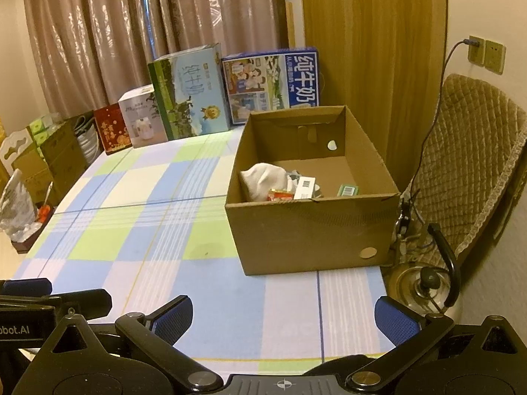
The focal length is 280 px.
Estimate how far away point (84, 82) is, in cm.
132.9
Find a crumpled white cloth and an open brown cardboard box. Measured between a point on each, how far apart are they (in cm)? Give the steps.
Crumpled white cloth: at (262, 180), depth ≈ 42.9 cm
Open brown cardboard box: at (314, 234), depth ≈ 35.4 cm
Offset across the image ≈ 11.0 cm
Depth offset = 42.9 - 35.4 = 7.5 cm
Straight-line distance = √(offset across the image² + depth offset²) = √(11.0² + 7.5²) = 13.3 cm
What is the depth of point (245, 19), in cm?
127.6
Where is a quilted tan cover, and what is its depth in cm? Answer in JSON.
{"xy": [475, 167], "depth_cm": 62.8}
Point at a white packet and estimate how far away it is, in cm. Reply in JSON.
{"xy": [305, 188], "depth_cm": 43.9}
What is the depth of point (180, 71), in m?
0.662
